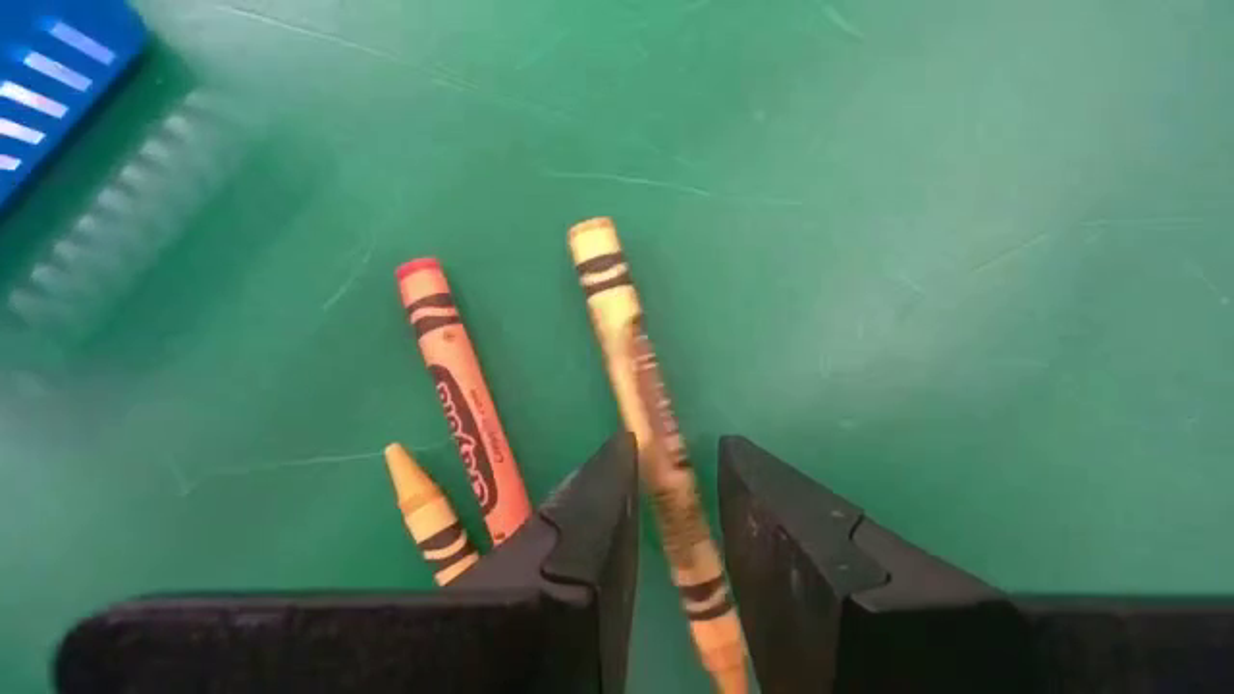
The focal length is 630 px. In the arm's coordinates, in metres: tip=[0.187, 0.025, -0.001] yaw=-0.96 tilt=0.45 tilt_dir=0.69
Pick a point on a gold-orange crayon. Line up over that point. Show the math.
Gold-orange crayon: pixel (646, 417)
Going straight down, the gripper lands at: (679, 460)
Error right in the picture ≈ -0.006 m
Error up in the picture ≈ 0.008 m
Picture right, in the arm's axes = (cos(yaw), sin(yaw)) = (cos(-0.96), sin(-0.96)) = (0.574, -0.819)
Picture up, in the arm's axes = (-sin(yaw), cos(yaw)) = (0.819, 0.574)
Move = error right × picture right + error up × picture up = -0.006 × (0.574, -0.819) + 0.008 × (0.819, 0.574) = (0.003, 0.010) m
New position = tip + move = (0.187, 0.025) + (0.003, 0.010) = (0.190, 0.035) m
Distance to move = √(0.003² + 0.010²) = 0.010 m
Lined up before moving (within 0.02 m)? 0.010 < 0.02, so yes
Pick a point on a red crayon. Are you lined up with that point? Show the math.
Red crayon: pixel (457, 394)
Going straight down, the gripper lands at: (679, 460)
Error right in the picture ≈ -0.041 m
Error up in the picture ≈ 0.013 m
Picture right, in the arm's axes = (cos(yaw), sin(yaw)) = (cos(-0.96), sin(-0.96)) = (0.574, -0.819)
Picture up, in the arm's axes = (-sin(yaw), cos(yaw)) = (0.819, 0.574)
Move = error right × picture right + error up × picture up = -0.041 × (0.574, -0.819) + 0.013 × (0.819, 0.574) = (-0.013, 0.041) m
New position = tip + move = (0.187, 0.025) + (-0.013, 0.041) = (0.174, 0.066) m
Distance to move = √((-0.013)² + 0.041²) = 0.043 m
Lined up (within 0.02 m)? 0.043 ≥ 0.02, so no
